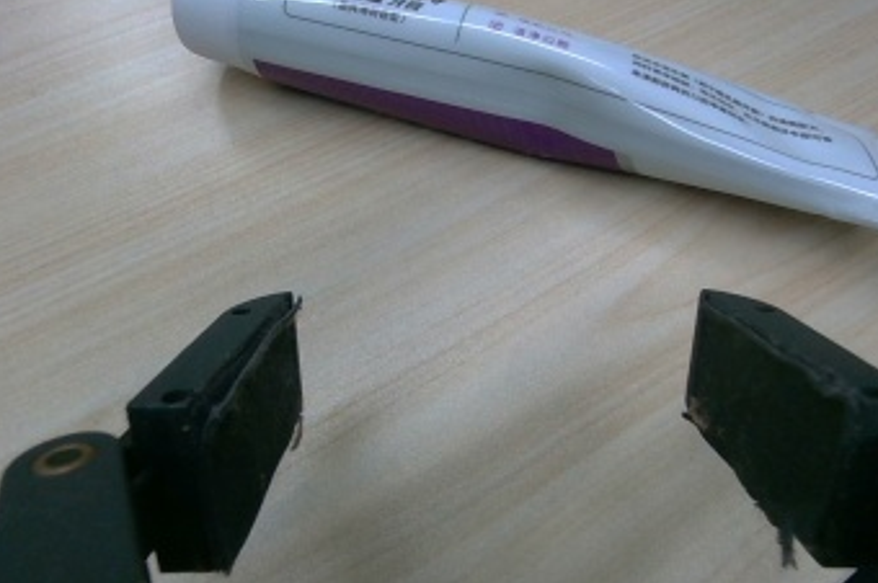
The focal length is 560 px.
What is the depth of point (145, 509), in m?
0.064
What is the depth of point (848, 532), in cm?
6.7
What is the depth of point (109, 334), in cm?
12.9
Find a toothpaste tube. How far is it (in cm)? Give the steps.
Position in the image: (445, 63)
Endpoints: (556, 158), (589, 36)
Size in the image = √((589 - 556)² + (158 - 36)²) = 126 px
Real size ≈ 3.1 cm
Depth = focal length × real size / size in the image = 560 × 3.1 / 126 = 13.8 cm
